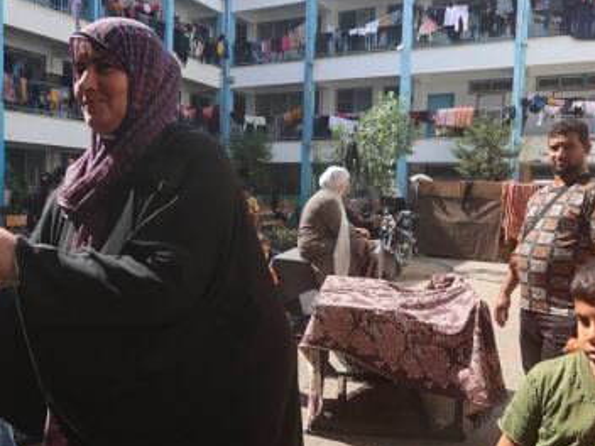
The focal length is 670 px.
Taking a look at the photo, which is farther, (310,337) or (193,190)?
(310,337)

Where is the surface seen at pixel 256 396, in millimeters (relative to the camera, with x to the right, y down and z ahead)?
(-110, 451, 1714)

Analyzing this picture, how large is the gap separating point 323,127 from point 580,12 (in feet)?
31.6

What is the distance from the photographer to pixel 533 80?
23.3 meters

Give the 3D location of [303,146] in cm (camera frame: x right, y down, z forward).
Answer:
(16, -300, 2696)

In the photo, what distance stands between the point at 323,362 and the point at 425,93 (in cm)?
2192

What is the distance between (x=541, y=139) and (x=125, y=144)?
72.6 ft

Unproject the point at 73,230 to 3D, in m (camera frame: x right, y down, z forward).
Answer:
(-0.64, 0.02, 1.86)

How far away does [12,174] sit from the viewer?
19.9 meters

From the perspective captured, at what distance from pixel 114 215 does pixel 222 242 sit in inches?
12.7

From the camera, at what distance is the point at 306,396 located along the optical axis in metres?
5.71

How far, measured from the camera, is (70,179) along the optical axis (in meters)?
1.94

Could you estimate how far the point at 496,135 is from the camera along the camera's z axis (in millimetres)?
20623

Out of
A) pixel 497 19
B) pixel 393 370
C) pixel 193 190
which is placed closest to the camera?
pixel 193 190

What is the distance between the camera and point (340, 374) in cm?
527

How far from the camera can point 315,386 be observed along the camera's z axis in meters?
5.09

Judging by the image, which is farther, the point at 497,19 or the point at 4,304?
the point at 497,19

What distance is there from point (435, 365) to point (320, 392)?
0.94 metres

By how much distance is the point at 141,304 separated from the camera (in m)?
1.48

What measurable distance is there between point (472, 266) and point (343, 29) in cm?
1377

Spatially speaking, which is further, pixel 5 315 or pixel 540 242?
pixel 540 242

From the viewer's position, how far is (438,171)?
24863 millimetres

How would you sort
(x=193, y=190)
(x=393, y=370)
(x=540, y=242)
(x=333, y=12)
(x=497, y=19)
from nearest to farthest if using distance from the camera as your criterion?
1. (x=193, y=190)
2. (x=540, y=242)
3. (x=393, y=370)
4. (x=497, y=19)
5. (x=333, y=12)
